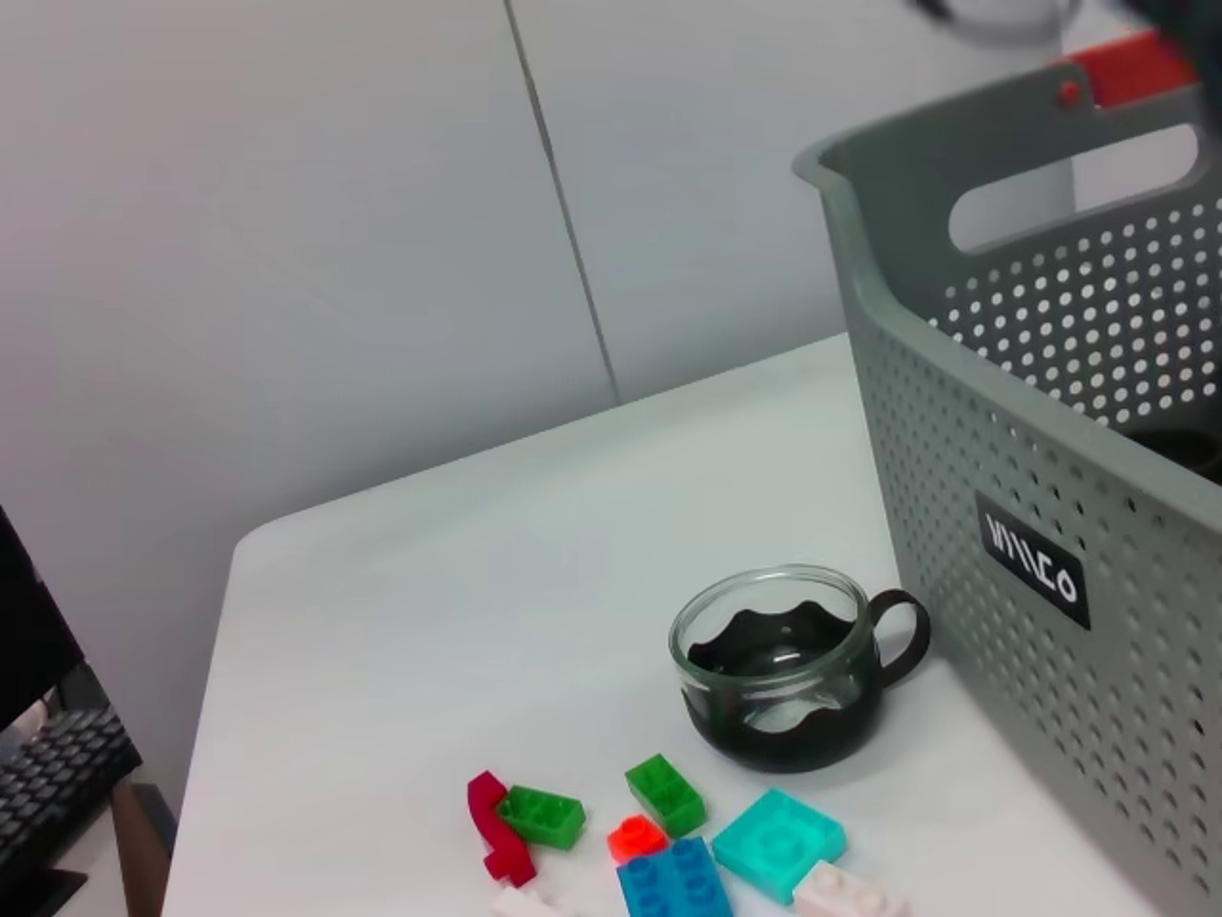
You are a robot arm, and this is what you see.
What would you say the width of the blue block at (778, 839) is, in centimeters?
3.3 centimeters
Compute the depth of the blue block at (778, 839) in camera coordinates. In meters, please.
0.387 meters
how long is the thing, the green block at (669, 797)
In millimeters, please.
32 millimeters
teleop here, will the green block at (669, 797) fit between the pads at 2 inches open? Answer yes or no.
Yes
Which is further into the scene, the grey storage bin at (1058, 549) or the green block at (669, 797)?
The green block
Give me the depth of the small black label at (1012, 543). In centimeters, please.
33.5 centimeters
